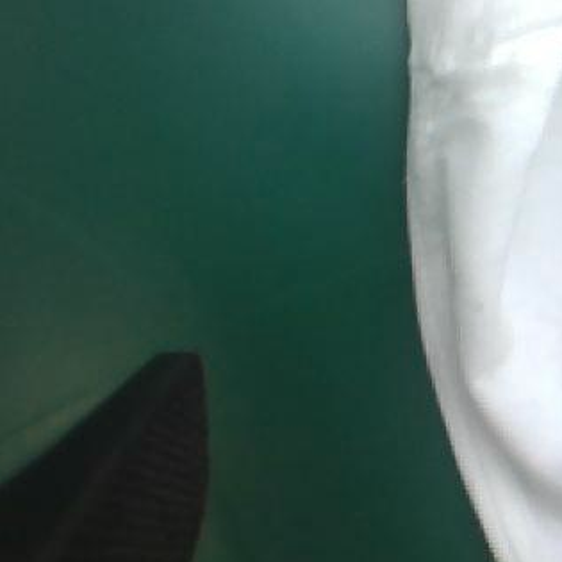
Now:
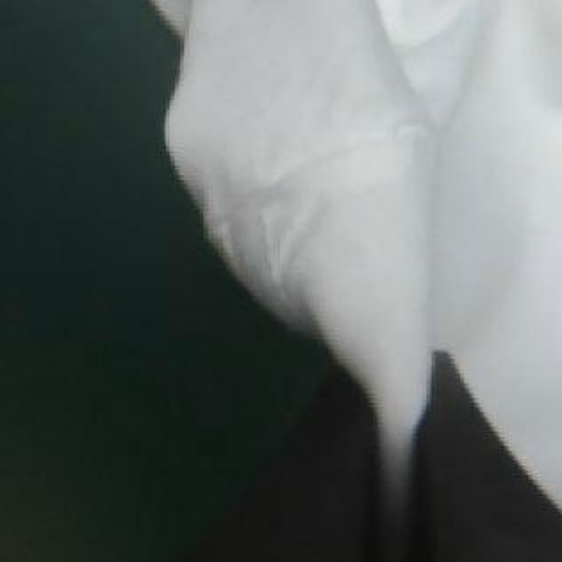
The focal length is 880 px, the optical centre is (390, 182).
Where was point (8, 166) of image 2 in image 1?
[175, 85]
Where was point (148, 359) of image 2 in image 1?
[337, 349]
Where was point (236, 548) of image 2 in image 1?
on the gripper
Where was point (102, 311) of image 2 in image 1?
[283, 283]
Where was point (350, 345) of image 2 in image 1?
moved
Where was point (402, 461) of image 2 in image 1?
on the gripper
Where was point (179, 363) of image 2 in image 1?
[375, 358]
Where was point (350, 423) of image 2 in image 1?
on the gripper
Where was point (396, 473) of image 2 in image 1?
on the gripper
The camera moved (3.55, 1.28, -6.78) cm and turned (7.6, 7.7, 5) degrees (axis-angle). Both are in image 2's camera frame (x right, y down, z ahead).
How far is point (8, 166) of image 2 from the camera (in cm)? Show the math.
Same point in image 1: (175, 85)
Lens distortion: small
Corrected for the turn = (175, 85) rotated by (-7.6, -7.7, -5) degrees = (43, 226)
Shift in y = 226 - 166 = 60 px
Pixels from centre = 226 - 182 = 44 px
Depth = (focal length * move down - pixels from centre * move ahead) / shift = (880 * 1.28 - 44 * (-6.78)) / 60 = (1126.4 - (-298.32)) / 60 = 1424.72 / 60 = 23.7 cm
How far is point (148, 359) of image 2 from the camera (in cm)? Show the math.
Same point in image 1: (337, 349)
Lens distortion: small
Corrected for the turn = (337, 349) rotated by (-7.6, -7.7, -5) degrees = (233, 487)
Shift in y = 487 - 359 = 128 px
Pixels from centre = 487 - 182 = 305 px
Depth = (focal length * move down - pixels from centre * move ahead) / shift = (880 * 1.28 - 305 * (-6.78)) / 128 = (1126.4 - (-2067.9)) / 128 = 3194.3 / 128 = 25.0 cm
